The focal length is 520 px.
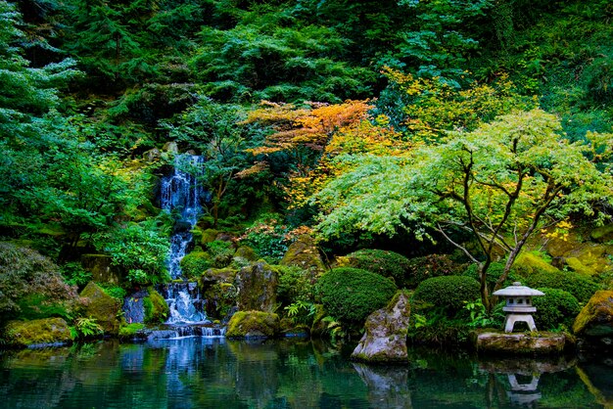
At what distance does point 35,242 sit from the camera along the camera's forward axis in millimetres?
14531

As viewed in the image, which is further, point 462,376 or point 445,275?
point 445,275

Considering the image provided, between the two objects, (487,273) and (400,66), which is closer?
(487,273)

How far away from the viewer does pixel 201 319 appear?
15.1 meters

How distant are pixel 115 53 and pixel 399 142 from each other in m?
16.3

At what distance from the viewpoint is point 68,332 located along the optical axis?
11938mm

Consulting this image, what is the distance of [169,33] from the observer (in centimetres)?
2805

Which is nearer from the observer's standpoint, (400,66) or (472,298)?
(472,298)

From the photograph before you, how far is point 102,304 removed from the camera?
1296cm

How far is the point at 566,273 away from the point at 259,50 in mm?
16617

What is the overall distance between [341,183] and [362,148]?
4285 mm

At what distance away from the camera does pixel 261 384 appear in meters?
7.44

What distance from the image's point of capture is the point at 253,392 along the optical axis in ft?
22.5

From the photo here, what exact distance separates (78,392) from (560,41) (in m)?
24.1

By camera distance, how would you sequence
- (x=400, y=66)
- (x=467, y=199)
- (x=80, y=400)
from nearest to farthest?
(x=80, y=400)
(x=467, y=199)
(x=400, y=66)

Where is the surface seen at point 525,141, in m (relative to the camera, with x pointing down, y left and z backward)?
(-1.08, -3.73, -8.84)

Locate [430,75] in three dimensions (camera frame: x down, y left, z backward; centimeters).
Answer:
(-520, -500, -2094)

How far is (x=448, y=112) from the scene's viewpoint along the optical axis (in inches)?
730

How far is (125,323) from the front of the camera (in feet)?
44.2

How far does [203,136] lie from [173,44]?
9317 mm

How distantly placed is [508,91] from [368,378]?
15.5 metres

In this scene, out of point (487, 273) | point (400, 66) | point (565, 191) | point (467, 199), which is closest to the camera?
point (467, 199)

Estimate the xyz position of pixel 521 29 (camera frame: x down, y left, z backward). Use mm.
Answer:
(-8376, -10300, -24859)
